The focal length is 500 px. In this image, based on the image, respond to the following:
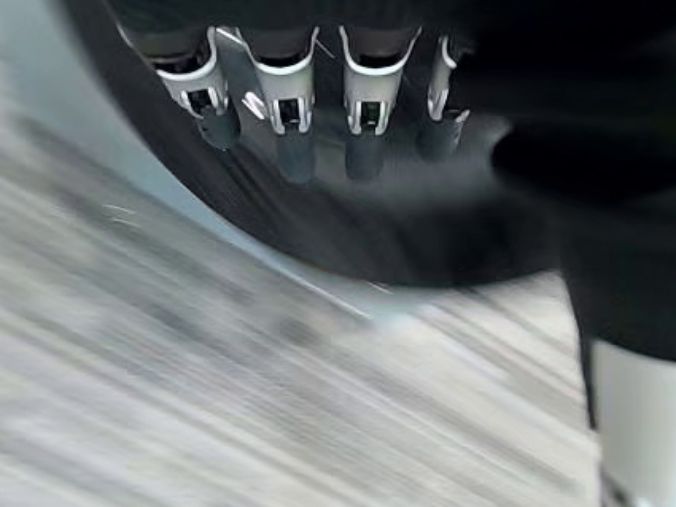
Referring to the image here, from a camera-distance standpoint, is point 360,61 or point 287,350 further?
point 287,350

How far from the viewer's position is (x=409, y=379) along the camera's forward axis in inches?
24.89

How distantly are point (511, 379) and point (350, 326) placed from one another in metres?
0.264

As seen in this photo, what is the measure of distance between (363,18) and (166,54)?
5.3cm

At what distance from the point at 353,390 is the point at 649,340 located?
551 millimetres

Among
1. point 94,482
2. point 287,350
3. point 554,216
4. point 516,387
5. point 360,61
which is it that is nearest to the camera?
point 554,216

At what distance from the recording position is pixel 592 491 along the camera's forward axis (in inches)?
27.92

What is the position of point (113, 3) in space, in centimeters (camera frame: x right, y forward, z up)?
(-3.6, 7.9, 4.0)

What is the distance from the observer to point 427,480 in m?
0.600

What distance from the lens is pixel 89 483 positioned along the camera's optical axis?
0.453 meters

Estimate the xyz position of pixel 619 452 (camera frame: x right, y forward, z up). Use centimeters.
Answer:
(4.5, 8.1, -3.2)

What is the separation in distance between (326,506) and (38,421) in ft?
0.972

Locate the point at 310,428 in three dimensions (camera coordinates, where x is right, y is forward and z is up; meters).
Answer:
(-0.031, 0.560, -0.196)

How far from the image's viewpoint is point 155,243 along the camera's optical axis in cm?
54.8

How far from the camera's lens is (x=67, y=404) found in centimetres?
46.6

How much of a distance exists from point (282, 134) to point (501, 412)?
614 millimetres

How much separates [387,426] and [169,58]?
556 millimetres

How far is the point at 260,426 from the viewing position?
535mm

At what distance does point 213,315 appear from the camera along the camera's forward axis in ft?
1.812

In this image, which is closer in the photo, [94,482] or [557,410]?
[94,482]

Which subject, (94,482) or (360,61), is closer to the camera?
(360,61)

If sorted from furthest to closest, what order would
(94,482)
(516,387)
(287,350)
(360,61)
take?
(516,387) → (287,350) → (94,482) → (360,61)

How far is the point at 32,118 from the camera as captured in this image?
1.750 ft
